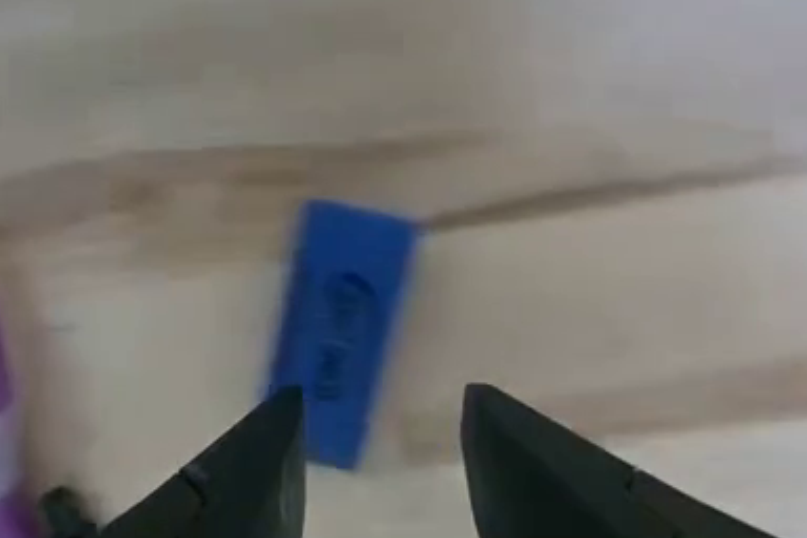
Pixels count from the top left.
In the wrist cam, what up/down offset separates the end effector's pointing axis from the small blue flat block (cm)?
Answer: Up: 0.8 cm
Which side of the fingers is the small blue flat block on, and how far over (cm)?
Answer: Left: 0.8 cm
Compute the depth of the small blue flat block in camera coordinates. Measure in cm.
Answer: About 12.4 cm
